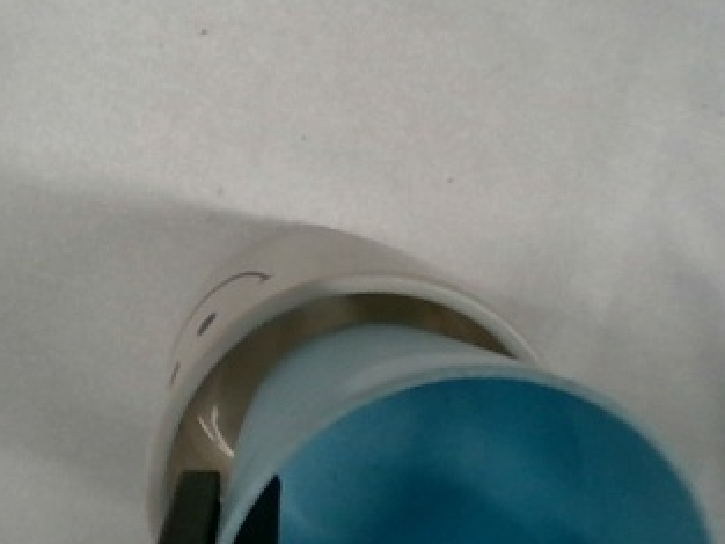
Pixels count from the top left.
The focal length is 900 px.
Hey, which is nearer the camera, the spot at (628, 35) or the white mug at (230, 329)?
the white mug at (230, 329)
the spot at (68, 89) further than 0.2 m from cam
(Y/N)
Y
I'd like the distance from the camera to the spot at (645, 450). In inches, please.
6.6 in
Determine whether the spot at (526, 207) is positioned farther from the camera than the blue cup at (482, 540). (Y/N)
Y
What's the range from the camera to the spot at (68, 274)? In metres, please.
0.257 m
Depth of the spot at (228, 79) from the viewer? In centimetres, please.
25.5 cm
